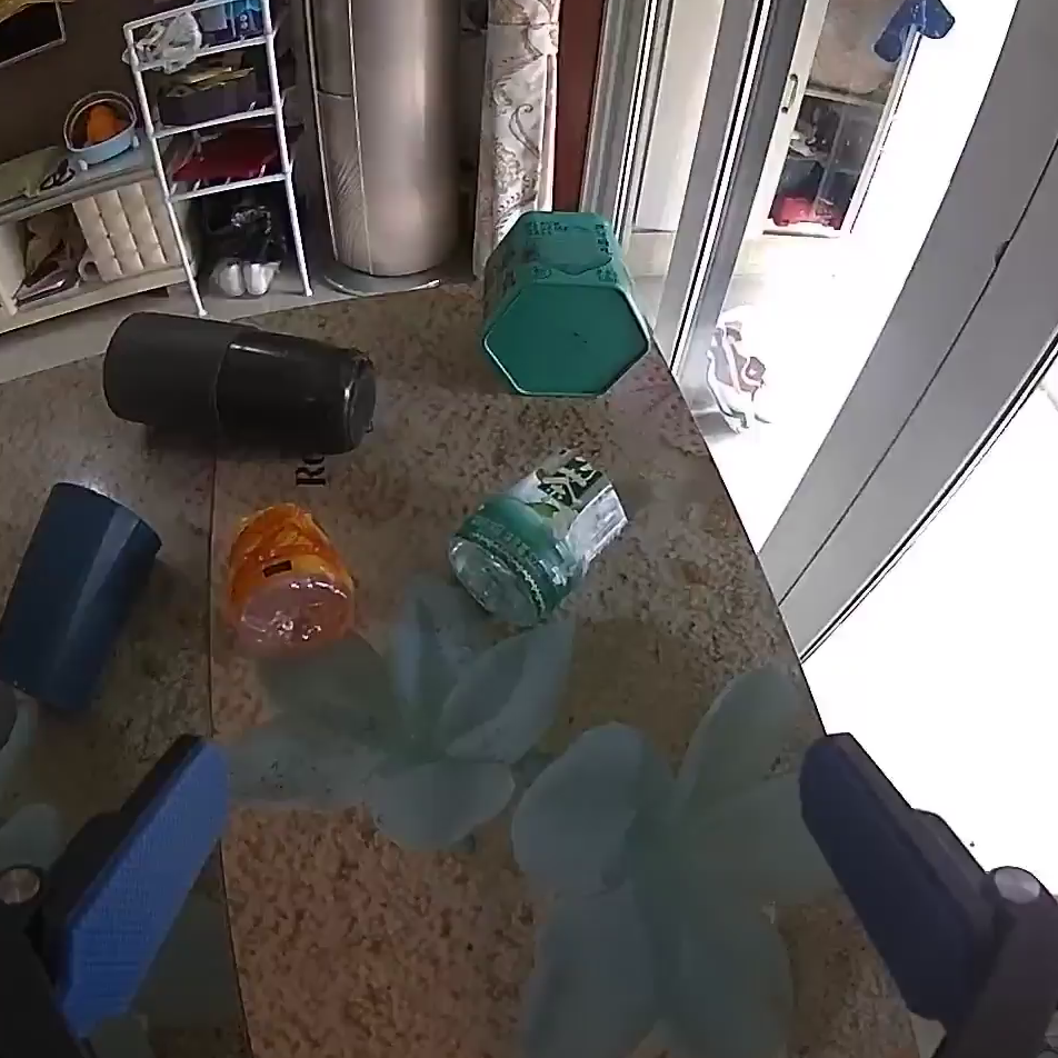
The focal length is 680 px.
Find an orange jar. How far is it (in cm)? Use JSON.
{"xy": [291, 595], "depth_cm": 31.2}
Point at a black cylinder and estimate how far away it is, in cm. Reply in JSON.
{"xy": [236, 385], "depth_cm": 37.7}
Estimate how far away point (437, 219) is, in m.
1.589
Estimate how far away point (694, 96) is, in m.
1.329
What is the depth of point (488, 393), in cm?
46.3
